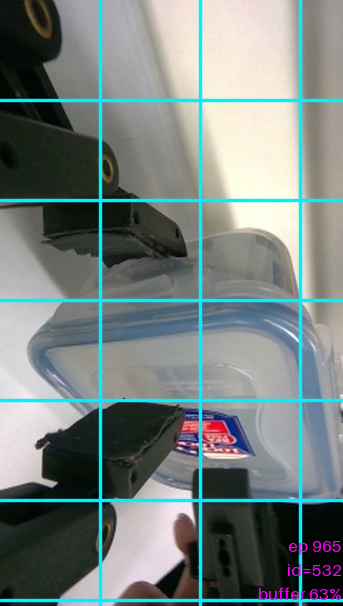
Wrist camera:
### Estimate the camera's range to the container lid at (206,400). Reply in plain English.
The depth of the container lid at (206,400) is 10.4 centimetres.

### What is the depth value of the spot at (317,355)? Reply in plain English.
In camera coordinates, the spot at (317,355) has a depth of 7.9 centimetres.

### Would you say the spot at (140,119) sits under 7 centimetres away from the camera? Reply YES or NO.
NO

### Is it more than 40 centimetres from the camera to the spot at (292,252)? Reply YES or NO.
NO

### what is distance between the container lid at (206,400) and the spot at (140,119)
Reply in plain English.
Going straight from the container lid at (206,400) to the spot at (140,119) covers 13.0 centimetres.

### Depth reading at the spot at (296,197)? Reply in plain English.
The camera's distance to the spot at (296,197) comes out to 20.1 centimetres.

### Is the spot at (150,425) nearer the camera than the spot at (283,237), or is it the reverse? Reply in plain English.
Comparing how far the spot at (150,425) and the spot at (283,237) are from the camera, the nearer is the spot at (150,425).

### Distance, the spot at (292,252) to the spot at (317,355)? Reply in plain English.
The distance separating the spot at (292,252) and the spot at (317,355) is roughly 15.9 centimetres.

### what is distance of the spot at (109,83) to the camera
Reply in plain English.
The spot at (109,83) lies at roughly 13.3 centimetres from the camera.

